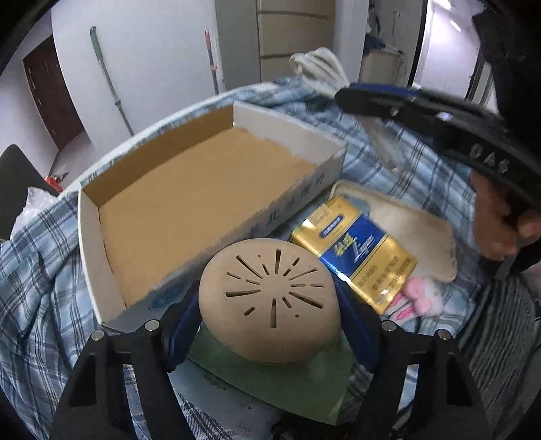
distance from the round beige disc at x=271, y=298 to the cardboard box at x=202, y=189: 15 cm
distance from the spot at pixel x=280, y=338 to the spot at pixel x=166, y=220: 15 cm
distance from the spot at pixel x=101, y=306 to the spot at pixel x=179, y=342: 8 cm
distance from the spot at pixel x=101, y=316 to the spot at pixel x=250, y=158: 21 cm
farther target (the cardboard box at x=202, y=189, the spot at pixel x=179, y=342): the cardboard box at x=202, y=189
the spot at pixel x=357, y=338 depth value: 7 cm
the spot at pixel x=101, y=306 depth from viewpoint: 9 cm
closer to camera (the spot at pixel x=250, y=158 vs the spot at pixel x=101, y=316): the spot at pixel x=101, y=316
